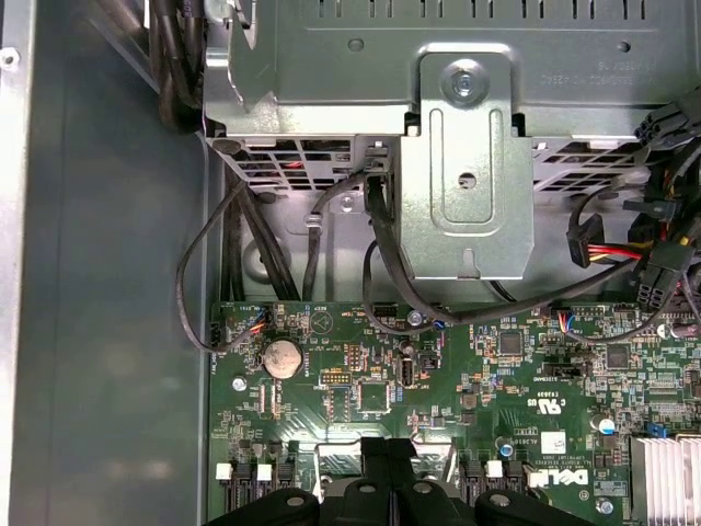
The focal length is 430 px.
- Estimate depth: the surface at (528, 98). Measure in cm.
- Looks like 15.9 centimetres.
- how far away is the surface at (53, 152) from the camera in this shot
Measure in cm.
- About 10.3 centimetres.
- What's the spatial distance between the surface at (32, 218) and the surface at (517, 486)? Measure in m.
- About 0.232 metres, straight-line.
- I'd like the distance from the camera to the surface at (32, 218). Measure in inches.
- The depth is 3.7 inches.
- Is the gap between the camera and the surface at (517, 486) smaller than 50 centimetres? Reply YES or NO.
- YES
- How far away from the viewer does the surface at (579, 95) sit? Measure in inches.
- That's 6.2 inches.
